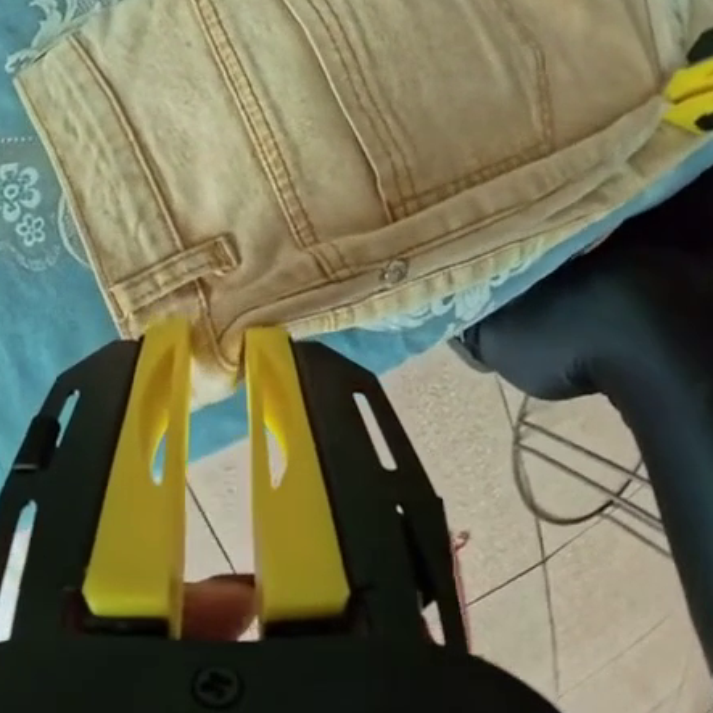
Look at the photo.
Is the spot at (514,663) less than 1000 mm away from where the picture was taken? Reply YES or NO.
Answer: NO
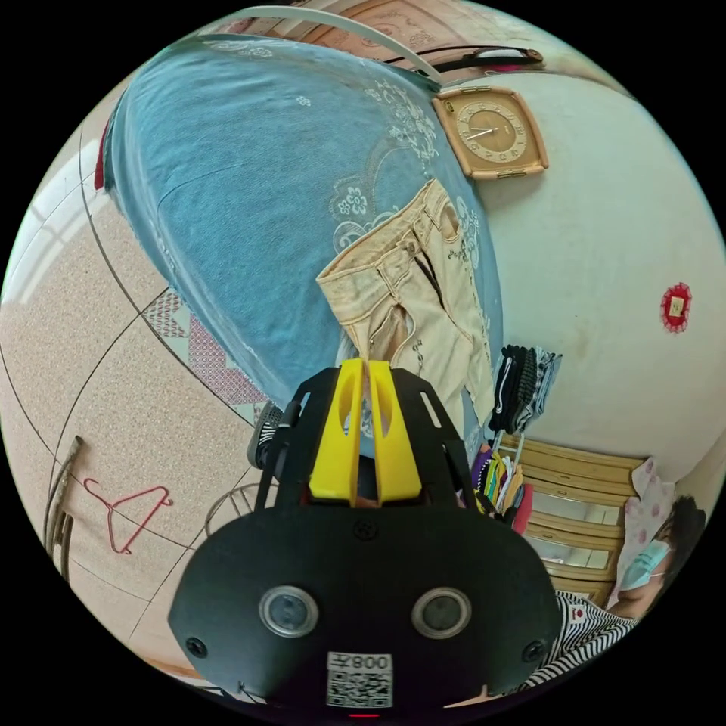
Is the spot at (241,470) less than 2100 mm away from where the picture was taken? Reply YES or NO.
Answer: YES
